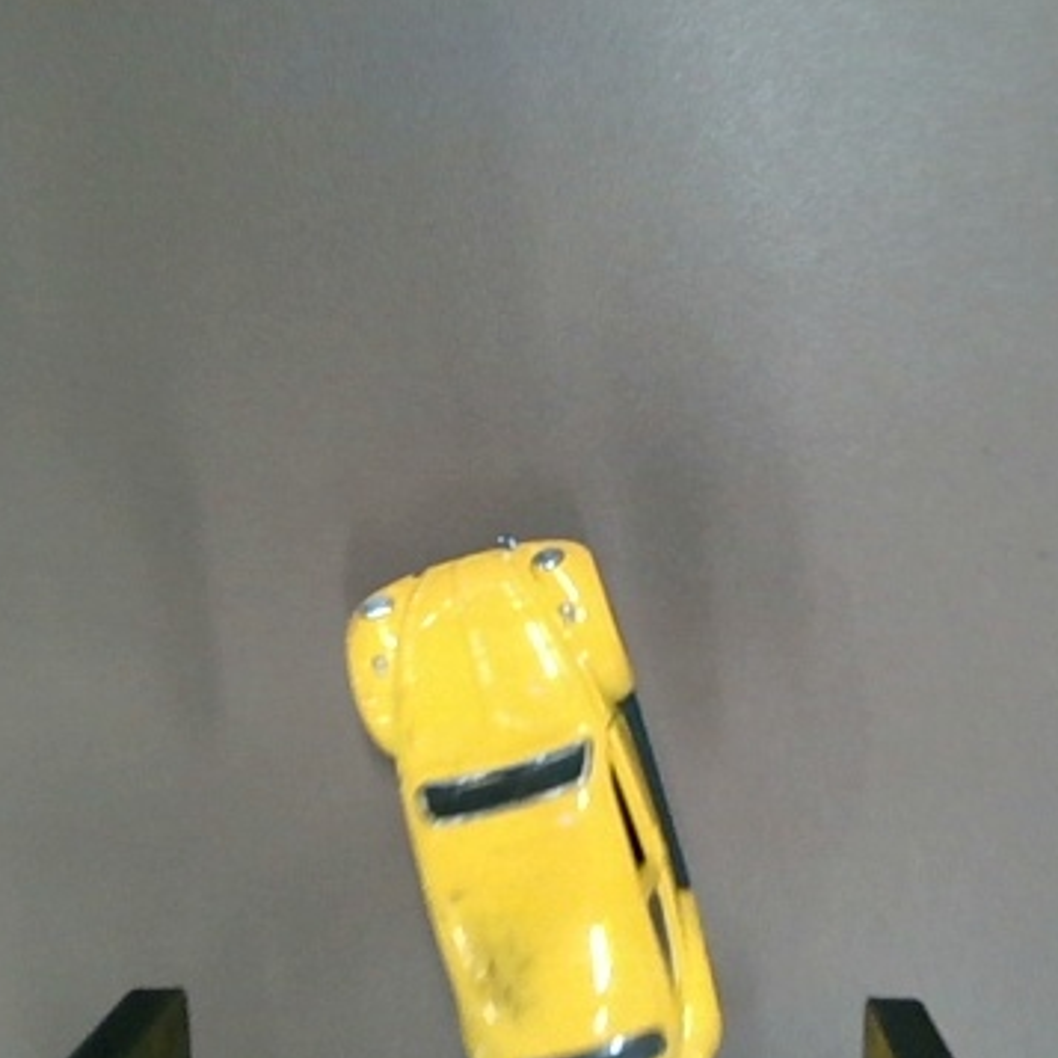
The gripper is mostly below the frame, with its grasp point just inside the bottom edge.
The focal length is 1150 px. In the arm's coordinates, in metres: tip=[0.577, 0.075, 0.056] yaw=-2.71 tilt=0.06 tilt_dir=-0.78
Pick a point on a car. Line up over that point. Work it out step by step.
Car: at (534, 828)
Going straight down, the gripper lands at: (547, 962)
Gap right in the image ≈ -0.002 m
Gap up in the image ≈ 0.022 m
Image right, in the arm's axes = (cos(yaw), sin(yaw)) = (cos(-2.71), sin(-2.71)) = (-0.908, -0.418)
Image up, in the arm's axes = (-sin(yaw), cos(yaw)) = (0.418, -0.908)
Move = gap right * image right + gap up * image up = -0.002 * (-0.908, -0.418) + 0.022 * (0.418, -0.908) = (0.011, -0.019) m
New position = tip + move = (0.577, 0.075) + (0.011, -0.019) = (0.588, 0.056) m
Length of the move = sqrt(0.011^2 + (-0.019)^2) = 0.022 m
Lined up to begin with (within 0.02 m)? 0.022 >= 0.02, so no
